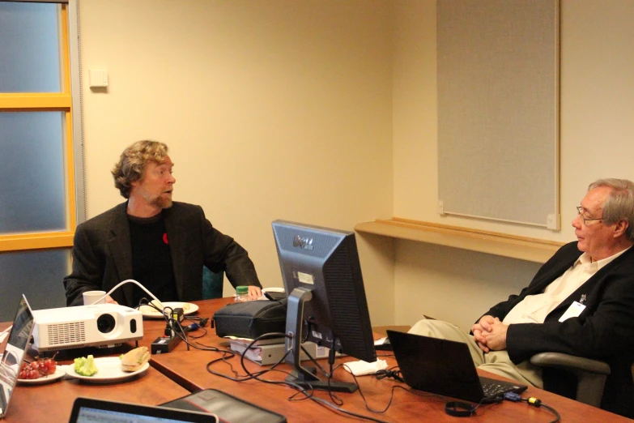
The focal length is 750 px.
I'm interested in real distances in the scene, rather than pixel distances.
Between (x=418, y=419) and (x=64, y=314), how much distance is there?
1243 millimetres

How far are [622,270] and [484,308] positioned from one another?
1932 mm

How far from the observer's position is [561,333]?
265 cm

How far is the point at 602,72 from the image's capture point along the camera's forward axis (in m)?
3.72

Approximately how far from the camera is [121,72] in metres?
4.33

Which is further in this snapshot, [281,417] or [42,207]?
[42,207]

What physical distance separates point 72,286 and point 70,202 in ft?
3.98

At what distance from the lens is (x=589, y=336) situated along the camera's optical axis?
2.61 m

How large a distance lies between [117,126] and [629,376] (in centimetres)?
302

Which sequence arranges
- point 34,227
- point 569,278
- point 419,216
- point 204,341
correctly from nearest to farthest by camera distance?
point 204,341 < point 569,278 < point 34,227 < point 419,216

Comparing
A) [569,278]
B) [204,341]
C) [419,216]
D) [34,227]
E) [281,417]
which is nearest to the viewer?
[281,417]

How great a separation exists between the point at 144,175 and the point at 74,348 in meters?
1.23

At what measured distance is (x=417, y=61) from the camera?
4.98m

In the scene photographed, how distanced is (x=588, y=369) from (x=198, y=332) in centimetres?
137

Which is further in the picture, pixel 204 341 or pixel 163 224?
pixel 163 224

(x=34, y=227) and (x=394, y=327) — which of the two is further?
(x=394, y=327)

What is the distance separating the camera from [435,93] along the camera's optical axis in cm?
483

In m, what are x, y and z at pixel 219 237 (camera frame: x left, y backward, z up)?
(0.48, -3.72, -0.13)

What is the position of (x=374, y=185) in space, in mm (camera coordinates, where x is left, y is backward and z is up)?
(-402, -5238, 184)

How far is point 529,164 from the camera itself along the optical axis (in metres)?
4.12

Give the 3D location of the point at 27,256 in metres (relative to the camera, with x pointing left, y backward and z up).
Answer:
(1.65, -4.27, -0.26)

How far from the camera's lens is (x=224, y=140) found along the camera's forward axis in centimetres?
467

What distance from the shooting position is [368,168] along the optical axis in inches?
205
